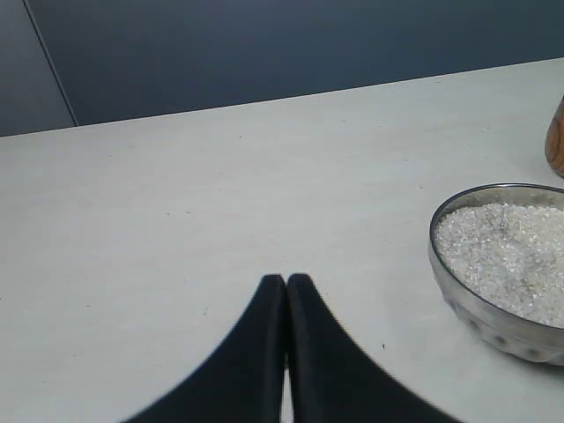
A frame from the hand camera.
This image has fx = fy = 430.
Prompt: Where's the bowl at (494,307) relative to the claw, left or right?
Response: Right

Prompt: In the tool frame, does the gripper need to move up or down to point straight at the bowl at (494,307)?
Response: Down

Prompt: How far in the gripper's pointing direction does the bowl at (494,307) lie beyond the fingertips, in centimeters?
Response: 12.7 centimeters

